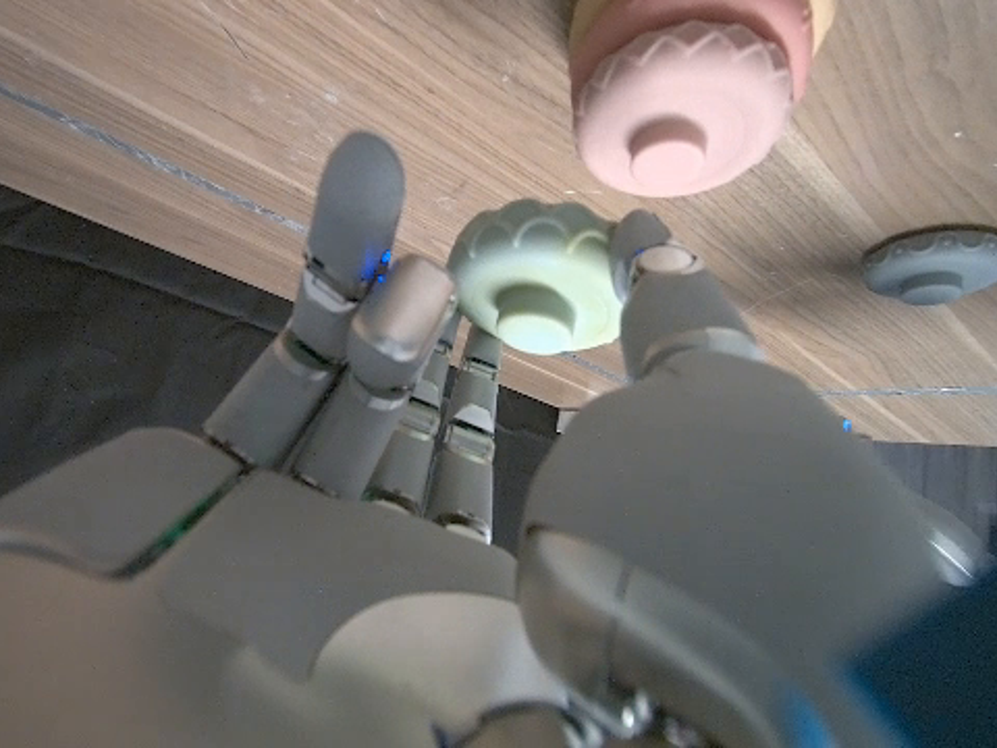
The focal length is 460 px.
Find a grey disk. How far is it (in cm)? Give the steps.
Position in the image: (935, 262)
Opposite edges: (932, 226), (944, 302)
Size in the image = √((944 - 932)² + (302 - 226)²) = 77 px
Real size ≈ 4.5 cm
Distance = focal length × real size / size in the image = 460 × 4.5 / 77 = 26.9 cm
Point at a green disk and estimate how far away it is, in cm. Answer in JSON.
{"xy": [543, 279], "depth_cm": 13.0}
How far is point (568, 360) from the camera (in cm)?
64.7
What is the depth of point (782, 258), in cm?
32.2
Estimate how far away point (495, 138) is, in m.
0.28
